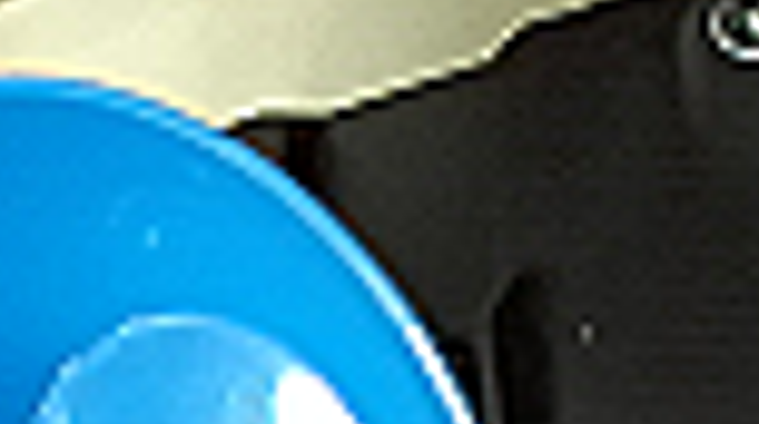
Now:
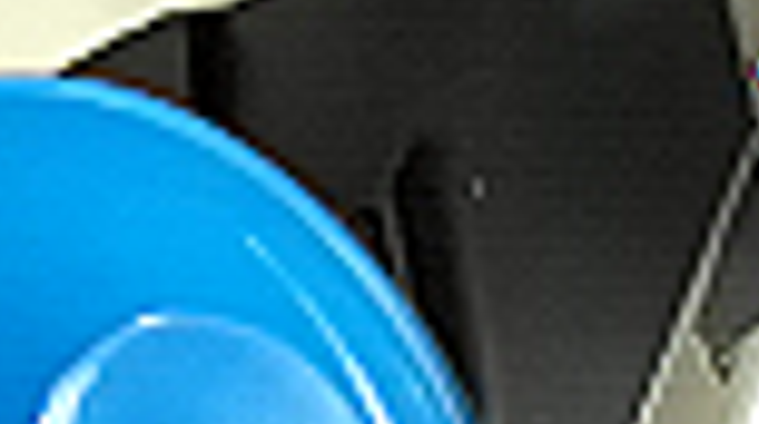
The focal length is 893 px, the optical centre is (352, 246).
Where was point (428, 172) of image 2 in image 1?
[532, 310]
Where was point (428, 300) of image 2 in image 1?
out of view
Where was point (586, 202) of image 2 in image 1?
[715, 366]
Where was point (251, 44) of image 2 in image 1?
[348, 155]
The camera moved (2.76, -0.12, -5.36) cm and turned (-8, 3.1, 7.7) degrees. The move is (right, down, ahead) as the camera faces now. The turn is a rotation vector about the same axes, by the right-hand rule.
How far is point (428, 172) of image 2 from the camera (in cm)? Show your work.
Match in image 1: (532, 310)
Lens distortion: small
Corrected for the turn = (532, 310) rotated by (8, -3.1, -7.7) degrees = (481, 164)
Disparity in x = 481 − 428 = 53 px
Pixels from centre = 481 − 352 = 129 px
Depth = (focal length × move right − pixels from centre × move ahead) ÷ disparity = (893 × 2.76 − 129 × (-5.36)) ÷ 53 = (2464.68 − (-691.44)) ÷ 53 = 3156.12 ÷ 53 = 59.5 cm
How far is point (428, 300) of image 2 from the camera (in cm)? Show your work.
Match in image 1: out of view, so can't triangulate
Depth by eye ≈ 58.3 cm
